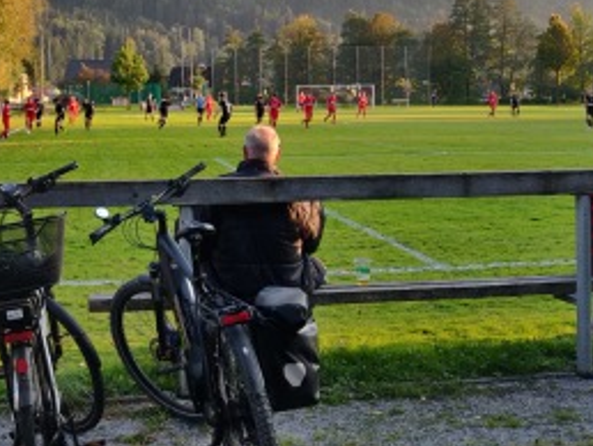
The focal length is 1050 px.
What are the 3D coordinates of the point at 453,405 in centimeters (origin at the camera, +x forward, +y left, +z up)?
(560, -80, -93)

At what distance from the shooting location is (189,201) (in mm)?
5023

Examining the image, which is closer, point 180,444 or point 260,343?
point 260,343

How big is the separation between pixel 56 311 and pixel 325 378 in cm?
191

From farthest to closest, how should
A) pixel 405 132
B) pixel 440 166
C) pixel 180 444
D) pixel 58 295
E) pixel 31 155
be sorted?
pixel 405 132 > pixel 31 155 > pixel 440 166 > pixel 58 295 > pixel 180 444

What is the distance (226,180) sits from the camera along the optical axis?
5.14 m

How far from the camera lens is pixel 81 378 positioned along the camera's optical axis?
17.4 ft

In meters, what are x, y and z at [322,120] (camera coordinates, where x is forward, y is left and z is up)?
(64.29, -1.61, 6.28)

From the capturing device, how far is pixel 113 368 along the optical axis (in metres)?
6.16

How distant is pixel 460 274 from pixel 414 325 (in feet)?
8.18

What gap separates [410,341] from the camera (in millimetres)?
7563

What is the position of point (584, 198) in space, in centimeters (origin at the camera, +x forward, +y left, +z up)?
(613, -163, 15)

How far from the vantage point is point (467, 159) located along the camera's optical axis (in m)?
27.4

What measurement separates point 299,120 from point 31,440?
61846 mm

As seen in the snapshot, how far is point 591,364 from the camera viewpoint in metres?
6.32

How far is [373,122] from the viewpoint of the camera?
193 feet

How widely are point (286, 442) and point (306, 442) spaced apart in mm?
95

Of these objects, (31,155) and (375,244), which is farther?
(31,155)

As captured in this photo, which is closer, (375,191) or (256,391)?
(256,391)

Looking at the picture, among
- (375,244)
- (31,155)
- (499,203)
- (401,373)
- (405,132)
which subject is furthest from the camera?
(405,132)

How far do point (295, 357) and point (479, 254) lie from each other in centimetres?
873

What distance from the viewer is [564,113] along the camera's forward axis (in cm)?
7543

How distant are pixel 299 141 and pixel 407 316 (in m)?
29.3
